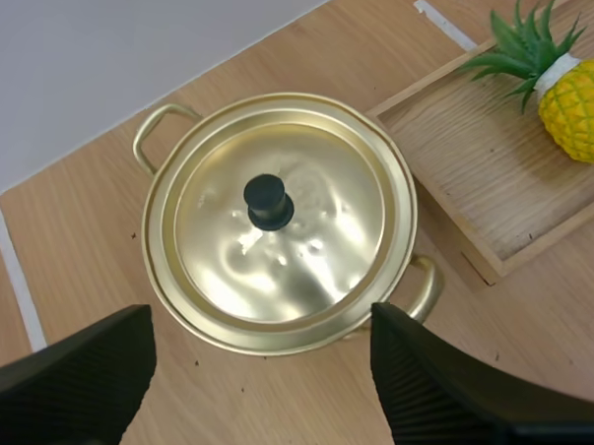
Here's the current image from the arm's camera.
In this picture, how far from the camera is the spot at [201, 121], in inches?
The range from the camera to the spot at [201, 121] is 10.3 inches.
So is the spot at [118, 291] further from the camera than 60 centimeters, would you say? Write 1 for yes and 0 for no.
0
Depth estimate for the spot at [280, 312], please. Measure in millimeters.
The spot at [280, 312] appears at a camera distance of 219 millimeters.
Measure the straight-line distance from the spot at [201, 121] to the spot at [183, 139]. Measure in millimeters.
As the crow flies, the spot at [201, 121] to the spot at [183, 139] is 17 millimeters.
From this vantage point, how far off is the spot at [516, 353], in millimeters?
Relative to the camera, the spot at [516, 353] sits at a depth of 253 millimeters.
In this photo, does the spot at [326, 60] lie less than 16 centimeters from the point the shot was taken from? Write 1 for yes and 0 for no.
0
